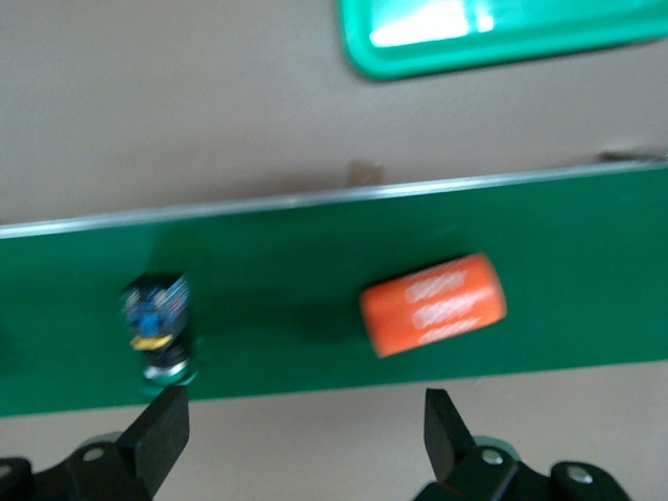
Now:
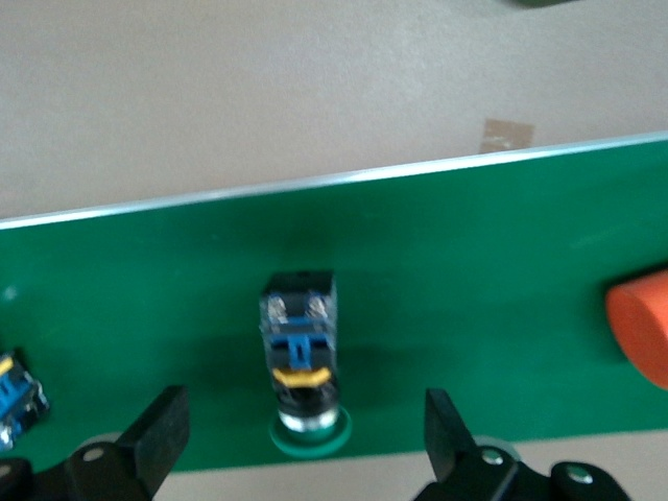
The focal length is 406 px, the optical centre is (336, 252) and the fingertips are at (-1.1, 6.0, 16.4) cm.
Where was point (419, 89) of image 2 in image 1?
[301, 138]
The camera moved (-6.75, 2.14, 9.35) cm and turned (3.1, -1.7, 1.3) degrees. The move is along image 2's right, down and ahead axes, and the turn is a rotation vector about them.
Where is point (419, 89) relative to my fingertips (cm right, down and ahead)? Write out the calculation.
Match in image 1: (301, 138)
Lens distortion: small
Without the rotation = (301, 138) rotated by (-3.1, 1.7, -1.3) degrees = (311, 162)
Disparity in x = 311 - 419 = -108 px
Pixels from centre = 311 - 336 = -25 px
Depth = (focal length * move right - pixels from centre * move ahead) / disparity = (406 * (-6.75) - (-25) * 9.35) / (-108) = (-2740.5 - (-233.75)) / (-108) = -2506.75 / (-108) = 23.2 cm
Right of the camera = (x - centre x) * depth / focal length = (419 - 336) * 23.2 / 406 = 4.7 cm
Down from the camera = (y - centre y) * depth / focal length = (89 - 252) * 23.2 / 406 = -9.3 cm
Offset = (right, down, depth) - fingertips = (4.7, -9.3, 23.2) - (-1.1, 6.0, 16.4) = (5.8, -15.3, 6.8) cm
If I closed now, would that point be between the fingertips? no
